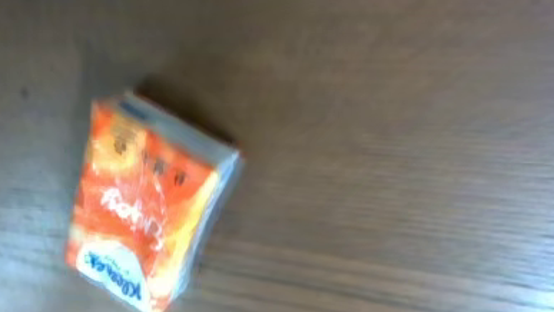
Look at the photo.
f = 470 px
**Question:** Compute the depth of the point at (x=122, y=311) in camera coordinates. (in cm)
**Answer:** 21.8

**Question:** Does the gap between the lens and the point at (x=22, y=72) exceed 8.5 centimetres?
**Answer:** Yep.

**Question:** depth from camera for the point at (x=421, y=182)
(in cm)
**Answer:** 16.1

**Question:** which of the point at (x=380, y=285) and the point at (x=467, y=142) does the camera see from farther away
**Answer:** point at (x=380, y=285)

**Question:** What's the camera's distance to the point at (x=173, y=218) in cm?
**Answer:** 15.4

